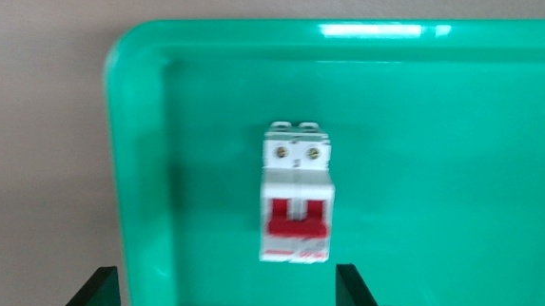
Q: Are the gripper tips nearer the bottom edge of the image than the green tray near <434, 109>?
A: Yes.
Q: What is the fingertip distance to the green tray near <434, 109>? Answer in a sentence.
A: The green tray near <434, 109> lies roughly 16.7 centimeters from the fingertips.
